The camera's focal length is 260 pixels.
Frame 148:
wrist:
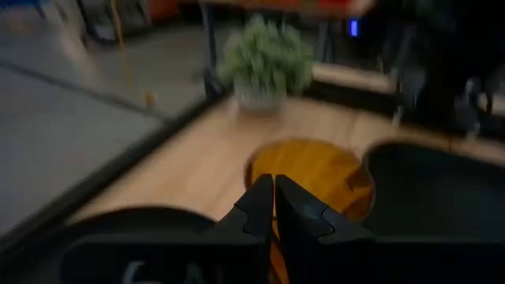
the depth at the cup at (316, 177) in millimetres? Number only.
185

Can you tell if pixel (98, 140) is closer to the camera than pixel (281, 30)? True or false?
false

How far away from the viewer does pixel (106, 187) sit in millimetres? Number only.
294

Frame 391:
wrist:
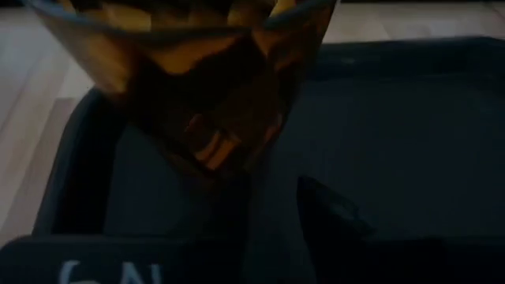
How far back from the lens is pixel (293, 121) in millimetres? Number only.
169

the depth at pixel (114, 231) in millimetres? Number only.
128

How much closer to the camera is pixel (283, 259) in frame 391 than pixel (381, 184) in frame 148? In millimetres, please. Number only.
186

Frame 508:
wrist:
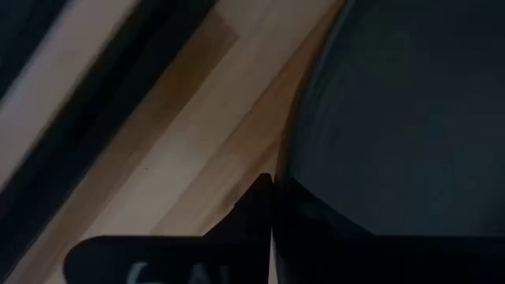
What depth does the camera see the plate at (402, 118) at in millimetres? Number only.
123

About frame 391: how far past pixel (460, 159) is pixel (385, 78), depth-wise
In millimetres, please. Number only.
32

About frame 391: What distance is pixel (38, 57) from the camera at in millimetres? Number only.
184

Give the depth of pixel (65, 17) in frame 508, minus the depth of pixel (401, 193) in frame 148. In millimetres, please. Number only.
-216

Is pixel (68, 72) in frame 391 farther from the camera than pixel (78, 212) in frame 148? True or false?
false

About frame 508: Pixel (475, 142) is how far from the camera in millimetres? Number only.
137

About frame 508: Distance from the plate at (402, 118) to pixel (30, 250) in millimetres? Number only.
178

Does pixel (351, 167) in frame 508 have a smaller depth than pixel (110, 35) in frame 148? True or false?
true

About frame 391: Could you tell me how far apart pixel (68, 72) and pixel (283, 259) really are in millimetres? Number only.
188

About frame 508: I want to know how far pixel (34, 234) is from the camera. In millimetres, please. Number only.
107

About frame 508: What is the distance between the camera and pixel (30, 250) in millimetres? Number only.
109

